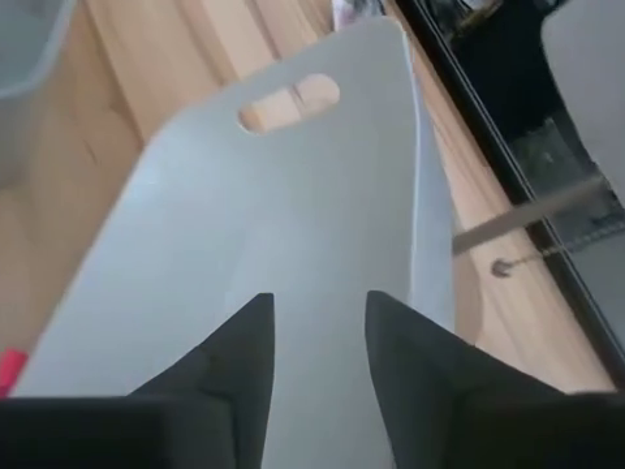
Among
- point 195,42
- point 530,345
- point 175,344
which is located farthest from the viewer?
point 530,345

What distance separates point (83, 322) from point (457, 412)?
0.174 m

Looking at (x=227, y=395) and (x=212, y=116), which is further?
(x=212, y=116)

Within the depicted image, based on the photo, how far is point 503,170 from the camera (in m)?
0.490

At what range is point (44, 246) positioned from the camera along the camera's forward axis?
0.193m

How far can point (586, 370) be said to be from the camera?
438mm

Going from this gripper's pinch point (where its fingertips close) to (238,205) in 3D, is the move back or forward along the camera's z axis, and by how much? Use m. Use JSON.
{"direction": "forward", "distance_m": 0.098}

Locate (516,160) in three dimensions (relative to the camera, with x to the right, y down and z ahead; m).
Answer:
(0.231, -0.084, 0.495)

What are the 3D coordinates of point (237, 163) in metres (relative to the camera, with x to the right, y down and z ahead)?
(-0.038, -0.036, 0.211)

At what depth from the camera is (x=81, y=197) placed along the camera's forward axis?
212 millimetres

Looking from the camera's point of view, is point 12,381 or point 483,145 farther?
point 483,145

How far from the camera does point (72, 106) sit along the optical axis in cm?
22.9

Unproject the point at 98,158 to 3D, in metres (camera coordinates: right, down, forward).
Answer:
(-0.119, -0.042, 0.226)

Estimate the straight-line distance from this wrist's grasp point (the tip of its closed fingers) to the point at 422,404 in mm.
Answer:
40

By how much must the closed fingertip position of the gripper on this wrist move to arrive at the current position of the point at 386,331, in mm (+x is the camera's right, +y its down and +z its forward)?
(13, 1, -19)

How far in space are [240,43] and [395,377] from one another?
31.7cm

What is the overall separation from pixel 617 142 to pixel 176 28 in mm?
281

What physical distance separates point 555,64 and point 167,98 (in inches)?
8.54

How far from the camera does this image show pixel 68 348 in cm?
17.5

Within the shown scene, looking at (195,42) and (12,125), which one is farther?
(195,42)

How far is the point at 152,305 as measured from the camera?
195 millimetres

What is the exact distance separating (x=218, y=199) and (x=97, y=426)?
185 millimetres

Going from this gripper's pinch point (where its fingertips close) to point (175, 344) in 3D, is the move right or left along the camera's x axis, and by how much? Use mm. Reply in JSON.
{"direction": "left", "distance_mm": 66}

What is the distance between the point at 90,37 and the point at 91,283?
0.538ft

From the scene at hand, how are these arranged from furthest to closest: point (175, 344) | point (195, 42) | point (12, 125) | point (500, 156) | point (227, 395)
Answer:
point (500, 156), point (195, 42), point (175, 344), point (12, 125), point (227, 395)

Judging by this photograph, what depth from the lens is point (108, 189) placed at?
0.730 feet

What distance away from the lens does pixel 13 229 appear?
0.188 meters
